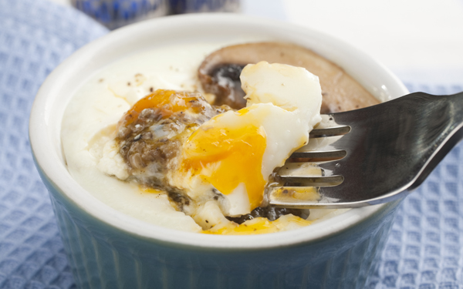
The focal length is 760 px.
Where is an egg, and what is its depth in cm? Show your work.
Location: (216, 146)
Edge pixels: (102, 171), (319, 115)
Apparent size = sqrt((319 - 102)^2 + (171 - 115)^2) = 224 px
Physical size ≈ 4.9 cm
Depth = focal length * physical size / apparent size = 760 * 4.9 / 224 = 16.6 cm
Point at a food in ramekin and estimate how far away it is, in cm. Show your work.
Location: (189, 130)
Edge pixels: (66, 158), (374, 100)
Apparent size = sqrt((374 - 66)^2 + (158 - 100)^2) = 313 px
Physical size ≈ 7.0 cm
Depth = focal length * physical size / apparent size = 760 * 7.0 / 313 = 17.0 cm
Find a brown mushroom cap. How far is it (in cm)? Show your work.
Location: (288, 55)
Edge pixels: (201, 64), (377, 101)
Apparent size = sqrt((377 - 201)^2 + (101 - 64)^2) = 180 px
Physical size ≈ 4.9 cm
Depth = focal length * physical size / apparent size = 760 * 4.9 / 180 = 20.7 cm
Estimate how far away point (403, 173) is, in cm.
15.5
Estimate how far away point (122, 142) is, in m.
0.17
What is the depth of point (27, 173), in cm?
22.2
